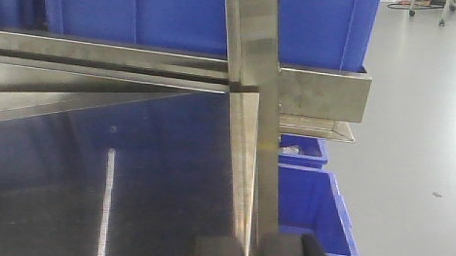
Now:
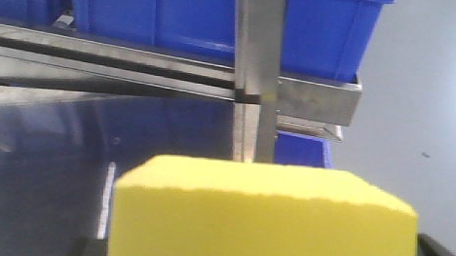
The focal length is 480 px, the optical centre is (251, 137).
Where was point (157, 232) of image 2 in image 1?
out of view
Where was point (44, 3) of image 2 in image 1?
[14, 8]
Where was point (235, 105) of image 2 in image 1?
[230, 94]
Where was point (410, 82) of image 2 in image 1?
[408, 128]
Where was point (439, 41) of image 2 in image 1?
[431, 89]
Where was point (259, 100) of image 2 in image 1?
[258, 90]
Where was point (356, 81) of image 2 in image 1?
[363, 70]
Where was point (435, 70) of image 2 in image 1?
[431, 115]
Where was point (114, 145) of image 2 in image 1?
[89, 132]
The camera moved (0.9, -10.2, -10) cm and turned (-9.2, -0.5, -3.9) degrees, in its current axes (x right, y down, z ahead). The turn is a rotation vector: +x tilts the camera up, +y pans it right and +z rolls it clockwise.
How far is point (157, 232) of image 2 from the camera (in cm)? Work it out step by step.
Match in image 1: out of view, so can't triangulate
Estimated depth ~ 7.7 cm
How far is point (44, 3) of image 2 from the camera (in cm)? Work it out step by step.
Match in image 1: (14, 8)
Lens distortion: small
Corrected for the turn = (14, 8) rotated by (9.2, 0.5, 3.9) degrees = (17, -95)
Shift in y = -95 - 3 = -98 px
Pixels from centre = -95 - 137 = -232 px
Depth = (focal length * move down - pixels from centre * move ahead) / shift = (480 * (-10.2) - (-232) * (-10)) / (-98) = (-4896 - 2320) / (-98) = -7216 / (-98) = 73.6 cm
